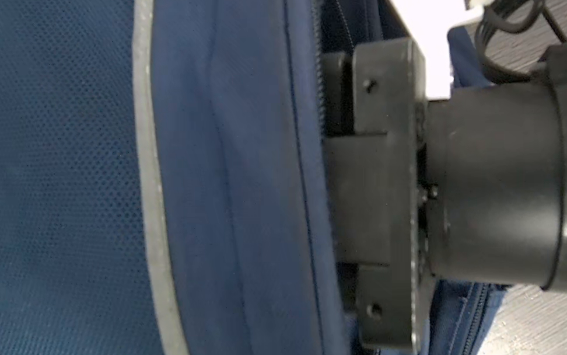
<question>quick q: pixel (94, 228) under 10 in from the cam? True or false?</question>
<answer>true</answer>
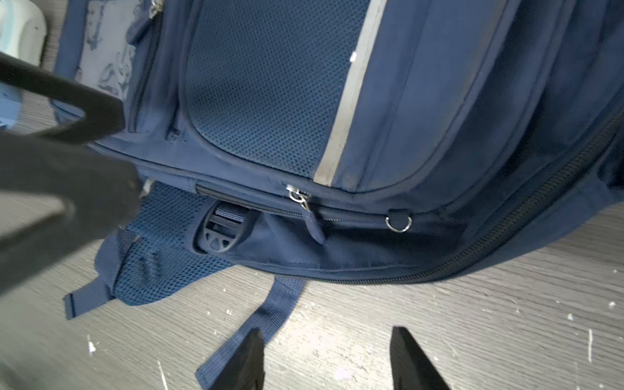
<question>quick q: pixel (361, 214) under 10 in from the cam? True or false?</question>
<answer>true</answer>
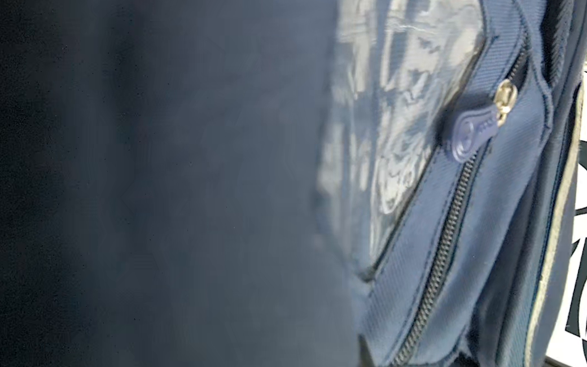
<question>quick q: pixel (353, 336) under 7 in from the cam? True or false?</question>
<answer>true</answer>
